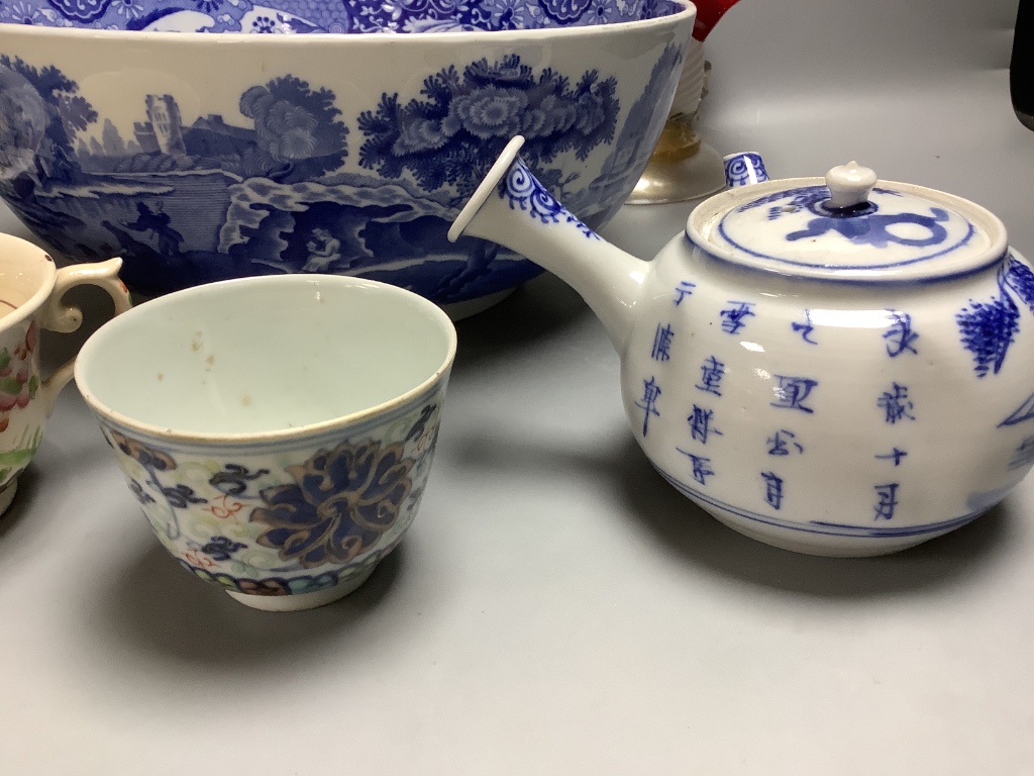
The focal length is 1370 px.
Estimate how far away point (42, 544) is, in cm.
35.6
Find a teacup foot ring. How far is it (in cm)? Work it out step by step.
Position in the image: (304, 597)
Edges: (230, 597), (370, 577)
Size in pixels = sqrt((370 - 230)^2 + (597 - 577)^2) = 141 px
Actual size ≈ 3.4 cm
Depth = focal length * actual size / size in pixels = 1370 * 3.4 / 141 = 33.0 cm
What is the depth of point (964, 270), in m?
0.311
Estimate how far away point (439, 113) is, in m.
0.367
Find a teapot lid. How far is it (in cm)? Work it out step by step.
Position in the image: (848, 229)
Edges: (690, 220), (1003, 235)
Size in pixels = sqrt((1003 - 690)^2 + (235 - 220)^2) = 313 px
Actual size ≈ 7.5 cm
Depth = focal length * actual size / size in pixels = 1370 * 7.5 / 313 = 32.8 cm
